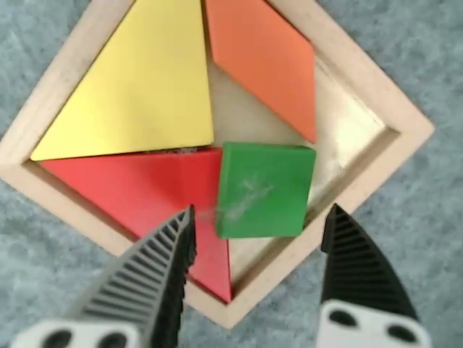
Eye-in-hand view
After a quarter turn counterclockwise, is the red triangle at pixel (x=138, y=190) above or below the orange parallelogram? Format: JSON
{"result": "below"}
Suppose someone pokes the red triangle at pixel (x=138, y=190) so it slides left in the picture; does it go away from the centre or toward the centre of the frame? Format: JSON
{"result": "away from the centre"}
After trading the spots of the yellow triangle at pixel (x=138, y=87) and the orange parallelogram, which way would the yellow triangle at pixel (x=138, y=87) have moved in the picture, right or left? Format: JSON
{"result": "right"}
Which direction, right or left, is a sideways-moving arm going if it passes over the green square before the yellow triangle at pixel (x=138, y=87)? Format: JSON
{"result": "left"}
